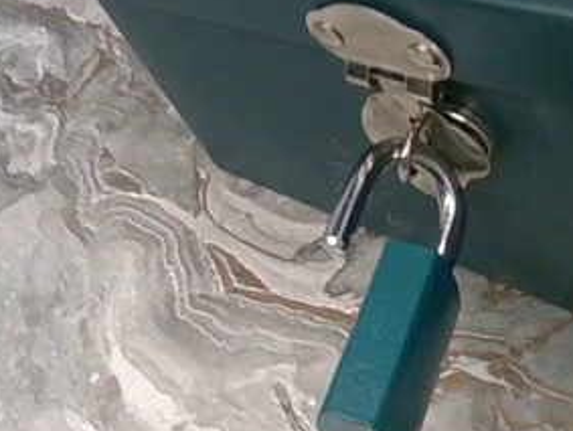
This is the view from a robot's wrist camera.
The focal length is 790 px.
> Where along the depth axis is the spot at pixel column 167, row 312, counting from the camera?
7.0 in
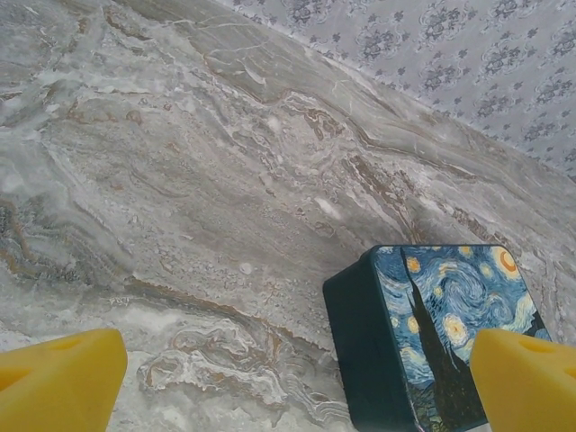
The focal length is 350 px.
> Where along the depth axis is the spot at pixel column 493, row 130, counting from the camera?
24.1 in
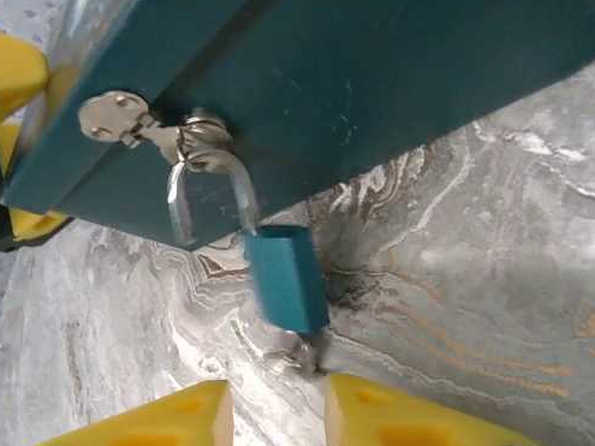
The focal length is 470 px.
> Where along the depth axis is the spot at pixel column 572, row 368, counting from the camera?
3.1 in
